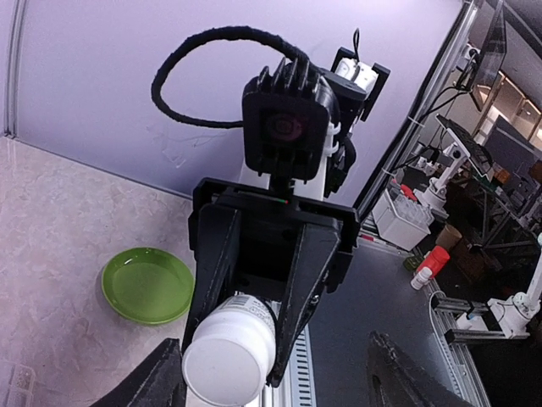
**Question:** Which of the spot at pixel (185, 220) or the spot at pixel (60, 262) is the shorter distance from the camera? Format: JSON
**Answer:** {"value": "spot at pixel (60, 262)"}

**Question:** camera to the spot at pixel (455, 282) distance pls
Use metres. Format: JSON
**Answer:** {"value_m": 2.434}

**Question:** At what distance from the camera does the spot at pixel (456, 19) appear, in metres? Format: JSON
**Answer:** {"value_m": 0.513}

